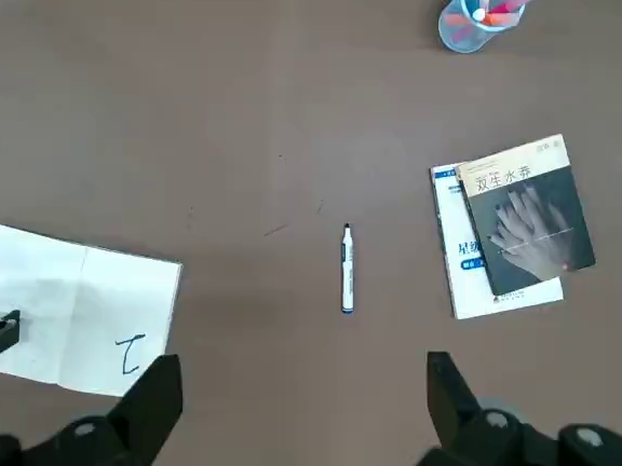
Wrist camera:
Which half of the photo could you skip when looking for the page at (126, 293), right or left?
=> right
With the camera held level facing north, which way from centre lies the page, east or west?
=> west
